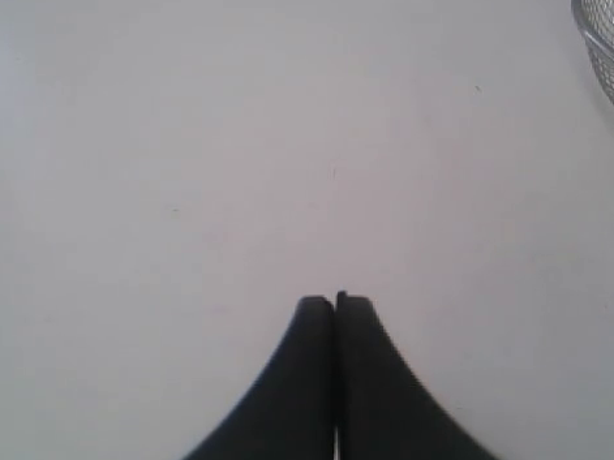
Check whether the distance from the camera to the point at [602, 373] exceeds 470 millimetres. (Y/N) N
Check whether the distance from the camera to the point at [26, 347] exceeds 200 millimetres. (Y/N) Y
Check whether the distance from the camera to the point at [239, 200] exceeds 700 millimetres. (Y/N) N
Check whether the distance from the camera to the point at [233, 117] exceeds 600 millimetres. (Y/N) N
